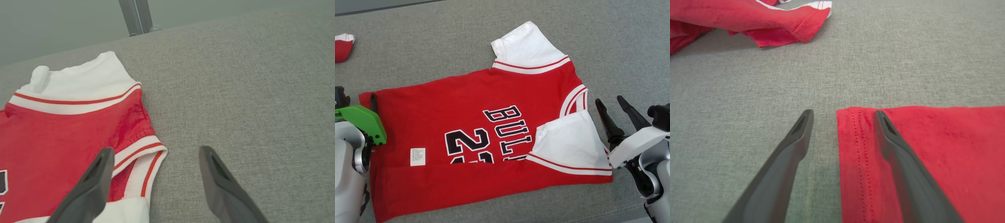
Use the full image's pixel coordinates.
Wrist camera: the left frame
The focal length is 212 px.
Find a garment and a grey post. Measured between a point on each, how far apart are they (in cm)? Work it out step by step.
Garment: at (46, 133), depth ≈ 21.2 cm
Grey post: at (134, 6), depth ≈ 56.4 cm
Gap across the image ≈ 35.4 cm
Depth gap = 56.4 - 21.2 = 35.2 cm
Total distance = √(gap across the image² + depth gap²) = √(35.4² + 35.2²) = 49.9 cm
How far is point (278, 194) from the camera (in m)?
0.14
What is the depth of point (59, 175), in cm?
18.1
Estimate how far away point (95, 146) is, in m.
0.19
